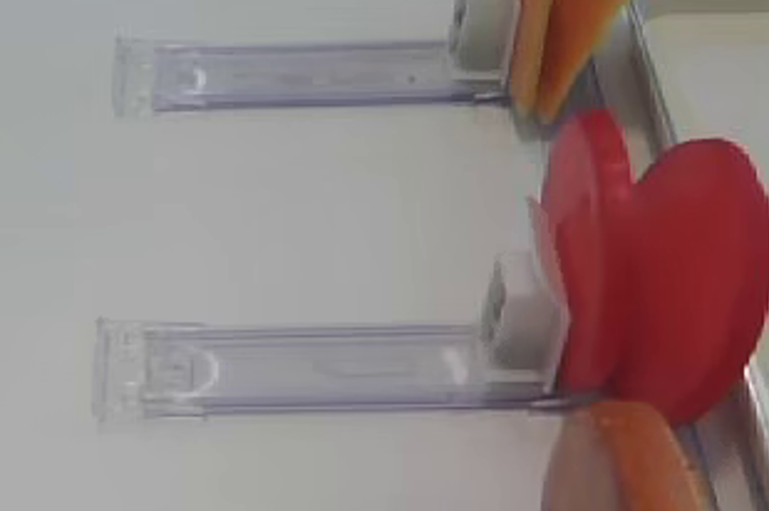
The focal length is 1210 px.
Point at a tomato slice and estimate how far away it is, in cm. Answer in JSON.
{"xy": [589, 159], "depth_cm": 34.1}
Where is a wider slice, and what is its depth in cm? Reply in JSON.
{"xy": [621, 479], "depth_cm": 26.1}
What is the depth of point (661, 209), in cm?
35.0
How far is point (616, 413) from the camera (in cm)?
27.7
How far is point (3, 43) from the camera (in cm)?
50.8
